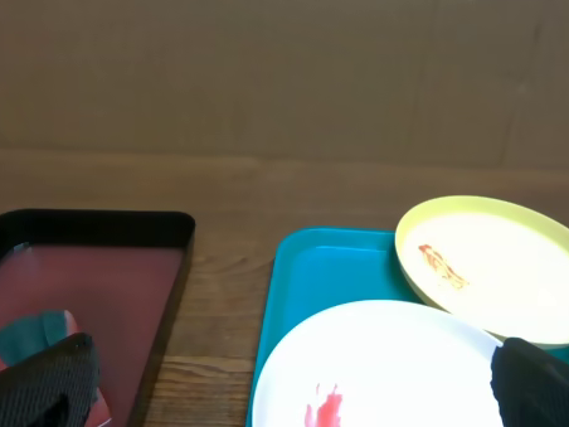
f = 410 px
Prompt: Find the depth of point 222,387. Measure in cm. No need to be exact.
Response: Somewhere near 28 centimeters.

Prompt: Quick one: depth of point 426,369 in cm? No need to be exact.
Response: I'd estimate 28 centimeters.

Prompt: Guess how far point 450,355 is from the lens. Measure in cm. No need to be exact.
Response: About 29 centimeters.

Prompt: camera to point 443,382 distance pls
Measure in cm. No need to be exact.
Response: Close to 27 centimeters.

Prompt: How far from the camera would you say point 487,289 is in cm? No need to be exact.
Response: About 35 centimeters from the camera.

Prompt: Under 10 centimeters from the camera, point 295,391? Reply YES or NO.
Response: NO.

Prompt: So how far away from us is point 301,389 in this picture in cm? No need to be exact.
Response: Close to 26 centimeters.

